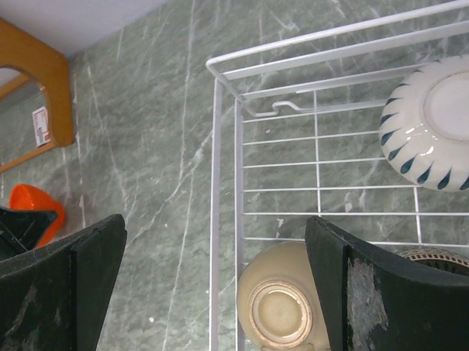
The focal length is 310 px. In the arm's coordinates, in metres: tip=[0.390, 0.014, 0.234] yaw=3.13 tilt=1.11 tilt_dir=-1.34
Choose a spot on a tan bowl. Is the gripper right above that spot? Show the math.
Tan bowl: at (280, 314)
Going straight down, the gripper lands at: (310, 229)
Gap right in the picture ≈ -0.007 m
Gap up in the picture ≈ -0.070 m
Picture right, in the arm's axes = (cos(yaw), sin(yaw)) = (cos(3.13), sin(3.13)) = (-1.000, 0.012)
Picture up, in the arm's axes = (-sin(yaw), cos(yaw)) = (-0.012, -1.000)
Move = gap right · picture right + gap up · picture up = -0.007 · (-1.000, 0.012) + (-0.070) · (-0.012, -1.000) = (0.008, 0.070) m
Target = tip + move = (0.390, 0.014) + (0.008, 0.070) = (0.398, 0.084) m
Length of the move = √(0.008² + 0.070²) = 0.070 m
Lined up (within 0.02 m)? 0.070 ≥ 0.02, so no
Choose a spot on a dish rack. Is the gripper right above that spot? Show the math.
Dish rack: at (316, 102)
Going straight down, the gripper lands at: (310, 229)
Gap right in the picture ≈ 0.014 m
Gap up in the picture ≈ 0.150 m
Picture right, in the arm's axes = (cos(yaw), sin(yaw)) = (cos(3.13), sin(3.13)) = (-1.000, 0.012)
Picture up, in the arm's axes = (-sin(yaw), cos(yaw)) = (-0.012, -1.000)
Move = gap right · picture right + gap up · picture up = 0.014 · (-1.000, 0.012) + 0.150 · (-0.012, -1.000) = (-0.016, -0.150) m
Target = tip + move = (0.390, 0.014) + (-0.016, -0.150) = (0.374, -0.136) m
Length of the move = √((-0.016)² + (-0.150)²) = 0.151 m
Lined up (within 0.02 m)? 0.151 ≥ 0.02, so no
